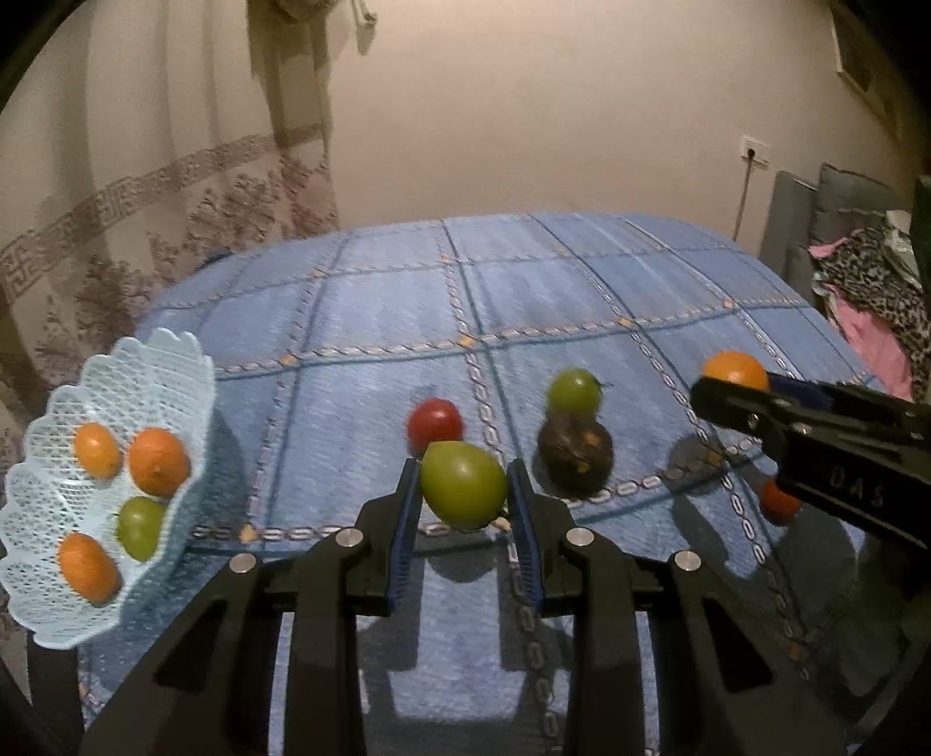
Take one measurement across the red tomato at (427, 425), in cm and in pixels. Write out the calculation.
Physical span ≈ 2.9 cm
Edge pixels: (405, 435), (459, 413)
Span in the image = √((459 - 405)² + (435 - 413)²) = 58 px
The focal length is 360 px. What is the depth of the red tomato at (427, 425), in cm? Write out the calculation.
Distance = focal length · physical span / span in the image = 360 · 2.9 / 58 = 18.0 cm
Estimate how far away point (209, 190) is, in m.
0.41
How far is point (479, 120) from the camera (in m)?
0.82
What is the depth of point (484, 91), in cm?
76.4
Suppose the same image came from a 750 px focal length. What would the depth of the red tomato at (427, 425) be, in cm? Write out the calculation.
Distance = focal length · physical span / span in the image = 750 · 2.9 / 58 = 37.5 cm
